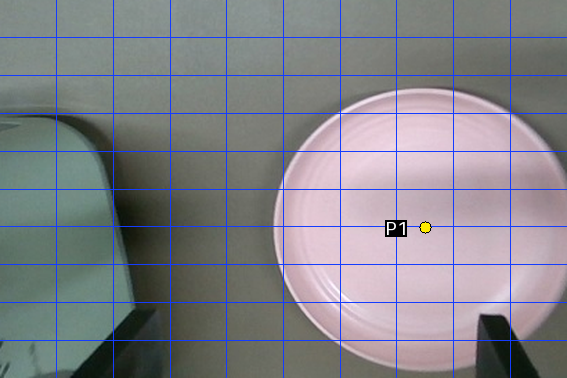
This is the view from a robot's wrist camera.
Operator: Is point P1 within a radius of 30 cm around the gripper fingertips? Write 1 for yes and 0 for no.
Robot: 1
